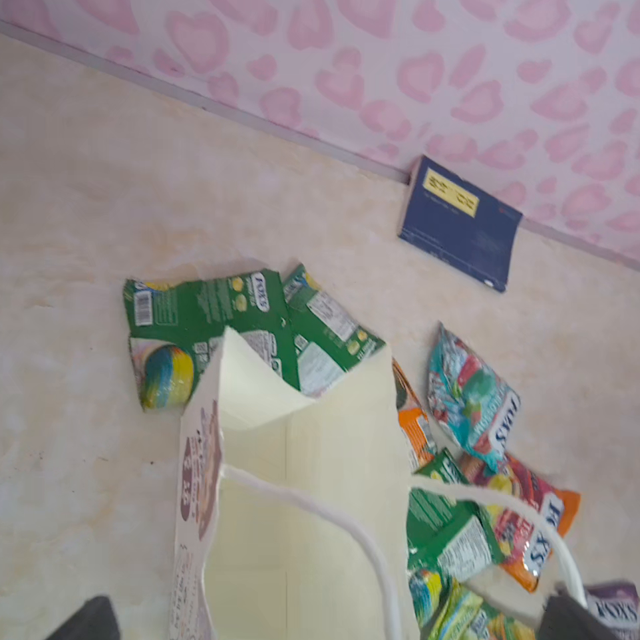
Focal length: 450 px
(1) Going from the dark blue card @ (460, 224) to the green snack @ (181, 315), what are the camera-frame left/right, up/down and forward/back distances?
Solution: left 14 in, then down 6 in, then back 8 in
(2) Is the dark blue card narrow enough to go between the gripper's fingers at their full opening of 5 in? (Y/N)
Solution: N
